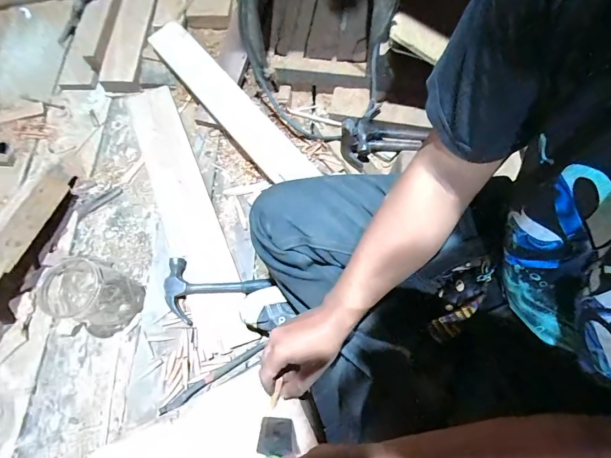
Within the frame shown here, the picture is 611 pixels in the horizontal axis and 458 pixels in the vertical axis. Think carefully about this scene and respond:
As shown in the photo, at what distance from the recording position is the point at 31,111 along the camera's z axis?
91.1 cm

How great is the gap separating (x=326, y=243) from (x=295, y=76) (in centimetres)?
54.5

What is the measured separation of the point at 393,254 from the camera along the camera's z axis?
0.40m

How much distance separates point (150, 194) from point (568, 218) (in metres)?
0.78

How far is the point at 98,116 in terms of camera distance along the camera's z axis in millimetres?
886

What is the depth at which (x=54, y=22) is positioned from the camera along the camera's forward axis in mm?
1029

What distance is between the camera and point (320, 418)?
48.1cm

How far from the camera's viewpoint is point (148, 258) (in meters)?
0.74

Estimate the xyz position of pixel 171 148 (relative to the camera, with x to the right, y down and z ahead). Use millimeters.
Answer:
(-313, -190, 819)

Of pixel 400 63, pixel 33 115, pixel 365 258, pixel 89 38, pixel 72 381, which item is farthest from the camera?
pixel 89 38

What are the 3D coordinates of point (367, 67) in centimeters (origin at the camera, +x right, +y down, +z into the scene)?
(14.2, -36.7, 76.3)

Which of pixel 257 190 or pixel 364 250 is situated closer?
pixel 364 250

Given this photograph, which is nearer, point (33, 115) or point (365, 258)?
point (365, 258)

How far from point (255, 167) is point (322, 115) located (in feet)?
0.73

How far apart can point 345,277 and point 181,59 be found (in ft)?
2.51

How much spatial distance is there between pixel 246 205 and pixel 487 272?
1.729ft

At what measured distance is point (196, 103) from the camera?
0.88m

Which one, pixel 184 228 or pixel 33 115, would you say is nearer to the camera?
pixel 184 228

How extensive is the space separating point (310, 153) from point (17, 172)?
27.32 inches

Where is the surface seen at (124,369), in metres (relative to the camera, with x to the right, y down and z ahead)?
(-0.343, 0.267, 0.667)

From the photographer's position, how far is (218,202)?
77.9cm

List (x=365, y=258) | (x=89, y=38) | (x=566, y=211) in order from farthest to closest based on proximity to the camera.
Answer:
1. (x=89, y=38)
2. (x=365, y=258)
3. (x=566, y=211)

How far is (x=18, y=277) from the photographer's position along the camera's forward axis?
75.3cm
